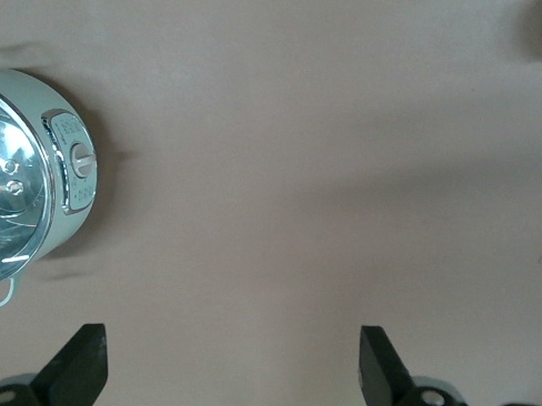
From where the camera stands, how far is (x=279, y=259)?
2.010ft

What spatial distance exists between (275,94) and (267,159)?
0.280 feet

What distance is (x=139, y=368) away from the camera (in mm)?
661

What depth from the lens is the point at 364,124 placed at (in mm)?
563

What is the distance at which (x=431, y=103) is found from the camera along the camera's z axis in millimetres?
556

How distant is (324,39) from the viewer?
0.54 m

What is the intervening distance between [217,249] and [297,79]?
0.26m

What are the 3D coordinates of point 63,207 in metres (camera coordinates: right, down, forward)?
(-0.234, 0.005, 0.478)

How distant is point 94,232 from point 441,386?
0.56 meters

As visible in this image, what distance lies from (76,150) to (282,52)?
277 mm

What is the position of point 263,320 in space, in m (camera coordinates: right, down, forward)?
(-0.011, 0.171, 0.638)

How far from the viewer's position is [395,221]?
59.7 centimetres

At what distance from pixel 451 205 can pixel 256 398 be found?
0.41 metres

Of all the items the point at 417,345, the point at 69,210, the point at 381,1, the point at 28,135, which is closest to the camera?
the point at 28,135

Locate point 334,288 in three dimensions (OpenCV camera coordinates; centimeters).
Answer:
(9.1, 12.3, 62.4)

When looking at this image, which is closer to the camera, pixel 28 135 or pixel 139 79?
pixel 28 135

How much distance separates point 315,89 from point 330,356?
391 millimetres

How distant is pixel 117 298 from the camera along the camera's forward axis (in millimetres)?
630

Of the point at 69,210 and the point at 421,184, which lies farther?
the point at 421,184

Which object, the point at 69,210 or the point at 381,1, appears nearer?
the point at 69,210

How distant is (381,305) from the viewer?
0.63 meters

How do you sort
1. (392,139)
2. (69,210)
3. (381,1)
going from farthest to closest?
(392,139) > (381,1) > (69,210)

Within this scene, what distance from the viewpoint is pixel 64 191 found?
18.54 inches
